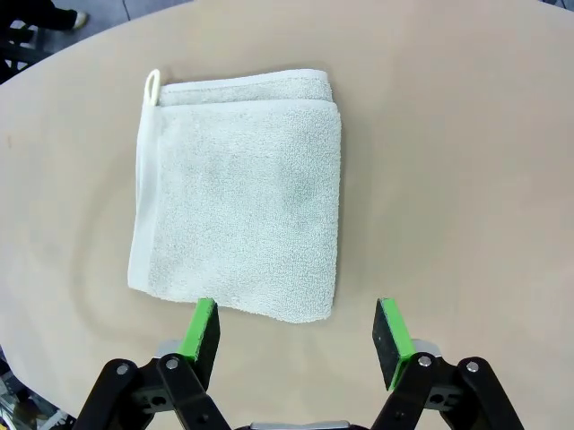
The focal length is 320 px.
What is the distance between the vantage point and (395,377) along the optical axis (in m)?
0.10

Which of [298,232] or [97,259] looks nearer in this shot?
[298,232]

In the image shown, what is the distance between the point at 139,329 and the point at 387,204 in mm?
295

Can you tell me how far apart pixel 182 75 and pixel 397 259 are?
9.43 inches

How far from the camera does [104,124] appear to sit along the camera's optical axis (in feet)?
0.94

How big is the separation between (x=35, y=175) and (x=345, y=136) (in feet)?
1.28

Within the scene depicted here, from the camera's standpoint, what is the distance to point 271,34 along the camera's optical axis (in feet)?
0.76

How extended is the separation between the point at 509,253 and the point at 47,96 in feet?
1.71

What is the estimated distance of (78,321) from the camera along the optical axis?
36.4cm

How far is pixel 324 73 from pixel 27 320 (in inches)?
23.41

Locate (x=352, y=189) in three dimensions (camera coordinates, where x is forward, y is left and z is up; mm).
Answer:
(242, -49, 25)

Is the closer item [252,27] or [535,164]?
[535,164]

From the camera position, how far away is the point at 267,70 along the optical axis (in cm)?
23.8

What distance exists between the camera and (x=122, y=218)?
0.30m

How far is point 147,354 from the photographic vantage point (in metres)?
0.34

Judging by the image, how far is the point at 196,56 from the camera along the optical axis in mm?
249

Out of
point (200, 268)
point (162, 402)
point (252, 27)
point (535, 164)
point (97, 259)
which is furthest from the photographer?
point (97, 259)

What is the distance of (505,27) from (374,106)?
0.447 ft

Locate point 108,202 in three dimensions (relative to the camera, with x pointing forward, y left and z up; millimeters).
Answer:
(304, 189, 21)

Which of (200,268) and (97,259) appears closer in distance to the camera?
(200,268)

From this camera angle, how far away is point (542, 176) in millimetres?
200

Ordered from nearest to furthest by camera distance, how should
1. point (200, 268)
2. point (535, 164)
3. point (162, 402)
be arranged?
1. point (162, 402)
2. point (535, 164)
3. point (200, 268)

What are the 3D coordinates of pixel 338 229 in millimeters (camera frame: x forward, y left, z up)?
(251, -39, -6)
